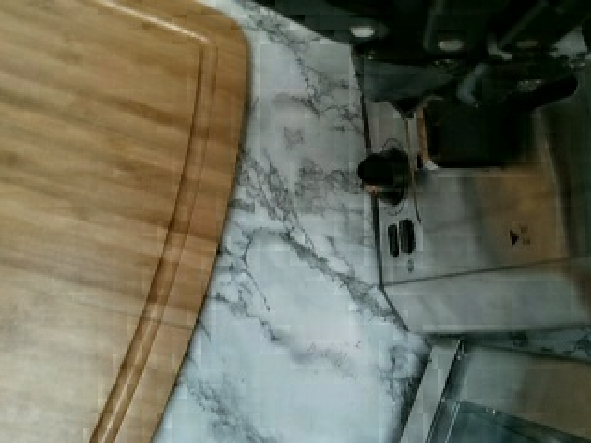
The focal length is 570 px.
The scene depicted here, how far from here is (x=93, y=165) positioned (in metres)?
0.285

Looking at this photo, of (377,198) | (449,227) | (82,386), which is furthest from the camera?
(377,198)

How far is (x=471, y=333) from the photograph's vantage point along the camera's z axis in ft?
0.812

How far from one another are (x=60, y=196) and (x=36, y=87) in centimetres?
5.6

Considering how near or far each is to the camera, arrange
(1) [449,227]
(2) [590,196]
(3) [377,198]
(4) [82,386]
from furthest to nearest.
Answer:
1. (3) [377,198]
2. (4) [82,386]
3. (1) [449,227]
4. (2) [590,196]

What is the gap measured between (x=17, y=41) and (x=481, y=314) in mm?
253

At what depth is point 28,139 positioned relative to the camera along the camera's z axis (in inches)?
11.04

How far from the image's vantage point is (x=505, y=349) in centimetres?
24.5

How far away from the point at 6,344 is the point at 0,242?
0.152 ft

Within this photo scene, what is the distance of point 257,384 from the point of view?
11.94 inches

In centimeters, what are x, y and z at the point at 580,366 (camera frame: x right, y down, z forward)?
(10.6, 5.4, 20.9)

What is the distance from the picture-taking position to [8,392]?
26.0 centimetres

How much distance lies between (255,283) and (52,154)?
0.395 feet

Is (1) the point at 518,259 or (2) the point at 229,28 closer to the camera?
(1) the point at 518,259

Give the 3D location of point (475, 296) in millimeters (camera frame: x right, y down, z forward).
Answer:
(72, 30, 226)

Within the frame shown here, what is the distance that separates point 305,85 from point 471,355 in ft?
0.587

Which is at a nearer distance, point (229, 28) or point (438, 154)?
point (438, 154)

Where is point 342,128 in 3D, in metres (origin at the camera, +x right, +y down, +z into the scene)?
(0.028, -0.056, 0.340)

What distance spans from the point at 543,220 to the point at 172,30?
0.711ft

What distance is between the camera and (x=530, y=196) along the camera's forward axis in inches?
7.49

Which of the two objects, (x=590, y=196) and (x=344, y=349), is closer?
(x=590, y=196)

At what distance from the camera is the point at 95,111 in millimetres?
290

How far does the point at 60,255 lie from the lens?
0.275 meters
